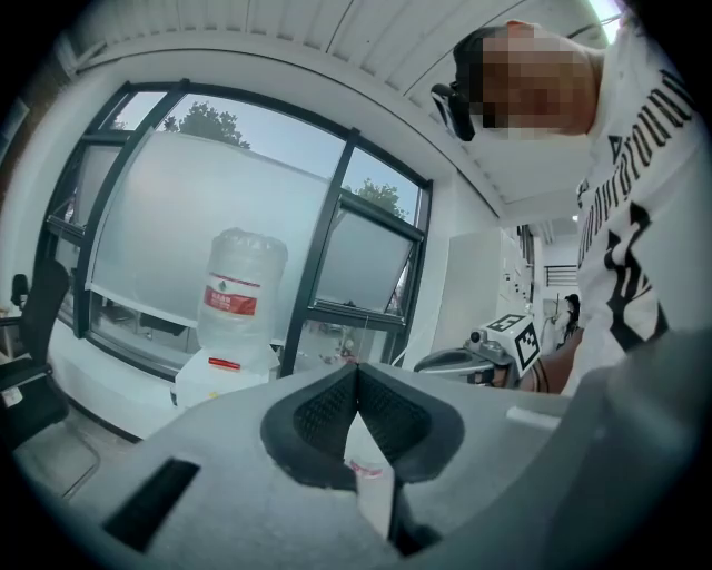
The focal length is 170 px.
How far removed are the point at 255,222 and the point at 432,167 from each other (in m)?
1.642

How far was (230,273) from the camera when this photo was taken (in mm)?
430

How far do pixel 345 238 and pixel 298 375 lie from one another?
1228 mm

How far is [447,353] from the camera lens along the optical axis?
22.7 centimetres

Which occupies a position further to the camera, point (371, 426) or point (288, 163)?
point (288, 163)

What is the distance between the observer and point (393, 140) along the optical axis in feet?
3.983

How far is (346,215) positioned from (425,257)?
77.5cm

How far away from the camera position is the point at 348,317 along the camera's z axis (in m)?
1.163

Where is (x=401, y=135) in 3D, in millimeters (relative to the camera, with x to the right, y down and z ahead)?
(392, -1246, 1143)

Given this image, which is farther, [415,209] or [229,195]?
[415,209]

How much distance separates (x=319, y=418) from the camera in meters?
0.064

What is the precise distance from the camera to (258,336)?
48.8 cm

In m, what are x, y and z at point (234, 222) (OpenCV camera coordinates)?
(-0.757, -0.369, 0.889)

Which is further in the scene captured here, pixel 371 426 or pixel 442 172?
pixel 442 172

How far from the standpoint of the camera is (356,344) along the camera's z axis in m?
1.429

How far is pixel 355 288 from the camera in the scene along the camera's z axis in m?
1.378

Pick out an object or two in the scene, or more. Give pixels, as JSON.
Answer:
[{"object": "water jug", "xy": [241, 293]}, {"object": "big window", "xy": [168, 190]}]

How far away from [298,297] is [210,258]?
0.586 m
